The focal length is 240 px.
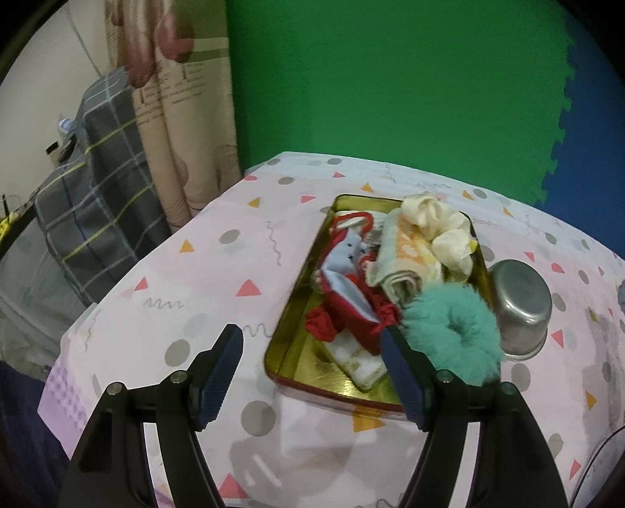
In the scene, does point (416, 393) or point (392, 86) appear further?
point (392, 86)

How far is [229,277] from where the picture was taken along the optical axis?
27.4 cm

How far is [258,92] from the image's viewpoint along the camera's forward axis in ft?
1.59

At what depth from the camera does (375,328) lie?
0.470ft

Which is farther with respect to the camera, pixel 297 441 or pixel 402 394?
pixel 297 441

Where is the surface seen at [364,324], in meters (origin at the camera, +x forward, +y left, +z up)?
(0.144, -0.033, -0.037)

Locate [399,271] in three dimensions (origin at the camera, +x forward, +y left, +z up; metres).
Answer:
(0.155, -0.059, -0.004)

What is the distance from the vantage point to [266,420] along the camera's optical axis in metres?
0.16

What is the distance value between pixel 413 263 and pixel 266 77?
569mm

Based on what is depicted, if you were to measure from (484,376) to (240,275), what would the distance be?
262 mm

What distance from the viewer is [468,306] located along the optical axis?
143mm

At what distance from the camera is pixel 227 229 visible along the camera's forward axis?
0.34 meters

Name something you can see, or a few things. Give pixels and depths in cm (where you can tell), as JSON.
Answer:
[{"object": "cream scrunchie", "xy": [437, 227], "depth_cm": 18.7}, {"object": "rolled yellow-patterned cloth", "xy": [406, 254], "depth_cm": 16.6}, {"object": "small white cloth", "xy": [359, 363], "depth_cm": 17.1}, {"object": "curtain", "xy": [175, 129], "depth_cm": 34.6}, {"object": "upturned steel bowl", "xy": [521, 305]}, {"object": "teal fluffy scrunchie", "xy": [453, 332], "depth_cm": 13.7}]

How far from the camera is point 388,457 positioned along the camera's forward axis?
0.438 ft

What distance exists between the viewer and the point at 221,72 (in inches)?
15.09

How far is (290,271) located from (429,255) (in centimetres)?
15.3

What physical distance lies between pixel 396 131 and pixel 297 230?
0.31 m

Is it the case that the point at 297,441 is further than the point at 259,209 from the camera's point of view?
No
